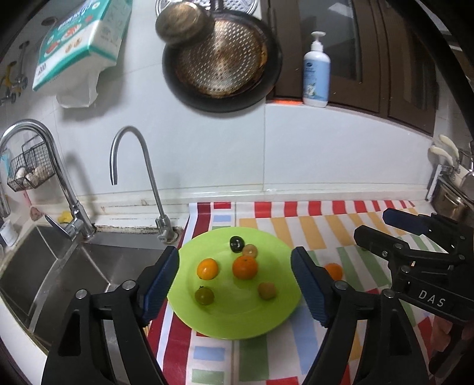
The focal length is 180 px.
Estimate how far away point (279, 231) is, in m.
0.379
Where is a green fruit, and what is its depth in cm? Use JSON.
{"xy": [204, 296], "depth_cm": 23.1}
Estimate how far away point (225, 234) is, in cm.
35.3
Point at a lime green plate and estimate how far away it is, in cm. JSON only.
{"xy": [237, 314], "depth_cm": 22.3}
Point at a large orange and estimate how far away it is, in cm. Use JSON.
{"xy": [244, 266], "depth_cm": 26.5}
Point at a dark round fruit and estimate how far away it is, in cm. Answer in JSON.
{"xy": [237, 243], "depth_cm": 31.6}
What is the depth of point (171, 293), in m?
0.239
